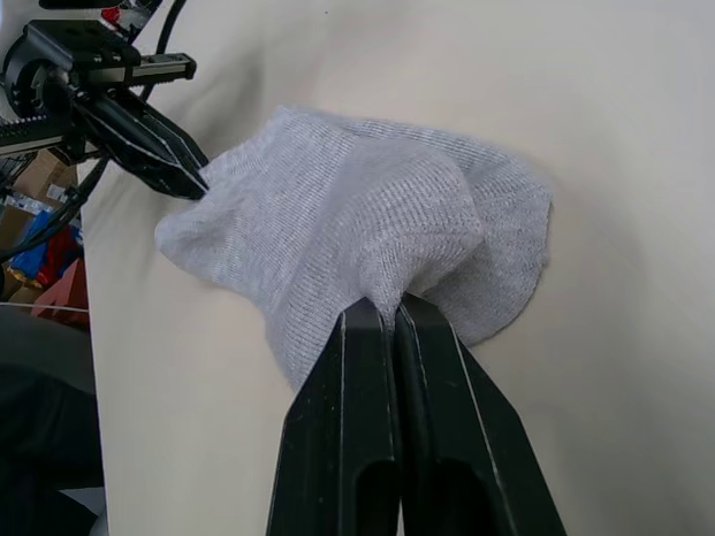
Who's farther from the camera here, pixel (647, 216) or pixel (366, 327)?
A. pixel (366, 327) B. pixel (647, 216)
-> B. pixel (647, 216)
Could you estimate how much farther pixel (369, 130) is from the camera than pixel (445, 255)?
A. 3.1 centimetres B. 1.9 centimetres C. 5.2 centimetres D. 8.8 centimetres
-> C. 5.2 centimetres
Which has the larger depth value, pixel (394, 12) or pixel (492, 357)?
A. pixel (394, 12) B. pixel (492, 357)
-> A. pixel (394, 12)
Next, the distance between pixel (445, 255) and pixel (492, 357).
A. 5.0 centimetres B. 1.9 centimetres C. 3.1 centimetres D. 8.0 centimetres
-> C. 3.1 centimetres
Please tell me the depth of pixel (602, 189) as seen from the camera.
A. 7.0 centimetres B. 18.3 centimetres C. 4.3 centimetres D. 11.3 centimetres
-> D. 11.3 centimetres
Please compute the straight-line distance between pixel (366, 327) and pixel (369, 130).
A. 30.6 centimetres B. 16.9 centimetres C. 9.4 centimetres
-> C. 9.4 centimetres
